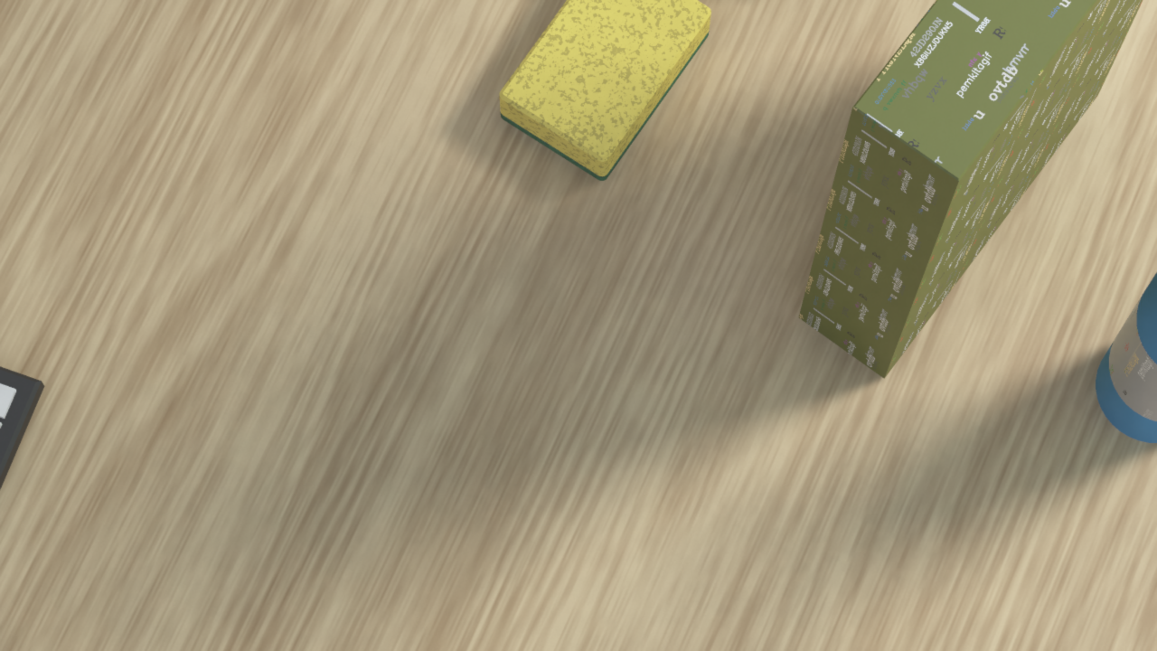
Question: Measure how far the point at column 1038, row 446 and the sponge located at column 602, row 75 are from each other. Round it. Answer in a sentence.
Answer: The direct distance between the point at column 1038, row 446 and the sponge located at column 602, row 75 works out to 0.3 m.

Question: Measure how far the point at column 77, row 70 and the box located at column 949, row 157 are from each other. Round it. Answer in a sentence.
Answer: The direct distance between the point at column 77, row 70 and the box located at column 949, row 157 works out to 0.5 m.

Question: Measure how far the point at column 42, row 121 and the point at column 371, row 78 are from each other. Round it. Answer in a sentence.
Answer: The direct distance between the point at column 42, row 121 and the point at column 371, row 78 works out to 0.2 m.

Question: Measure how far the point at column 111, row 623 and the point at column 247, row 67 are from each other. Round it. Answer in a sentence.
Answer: The direct distance between the point at column 111, row 623 and the point at column 247, row 67 works out to 0.3 m.

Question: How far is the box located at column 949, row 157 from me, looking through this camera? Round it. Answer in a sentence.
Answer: The camera is separated from the box located at column 949, row 157 by 1.2 m.

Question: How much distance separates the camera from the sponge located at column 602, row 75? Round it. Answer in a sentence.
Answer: The estimated depth of the sponge located at column 602, row 75 from the camera is 1.5 m.

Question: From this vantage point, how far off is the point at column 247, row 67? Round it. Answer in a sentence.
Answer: The distance between the lens and the point at column 247, row 67 is 1.6 m.

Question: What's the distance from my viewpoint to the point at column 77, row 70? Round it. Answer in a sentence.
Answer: In this image, the depth of the point at column 77, row 70 is roughly 1.6 m.

